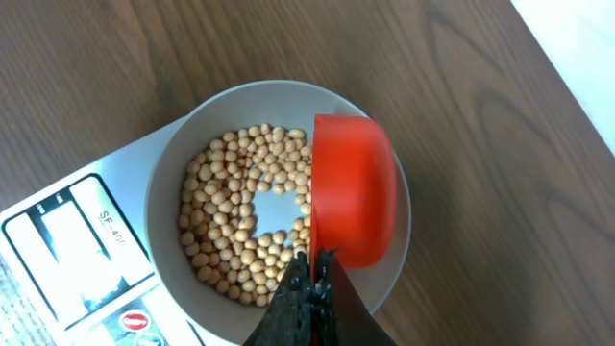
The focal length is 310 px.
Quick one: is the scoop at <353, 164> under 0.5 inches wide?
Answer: no
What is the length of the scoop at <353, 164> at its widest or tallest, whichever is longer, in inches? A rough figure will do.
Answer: approximately 2 inches
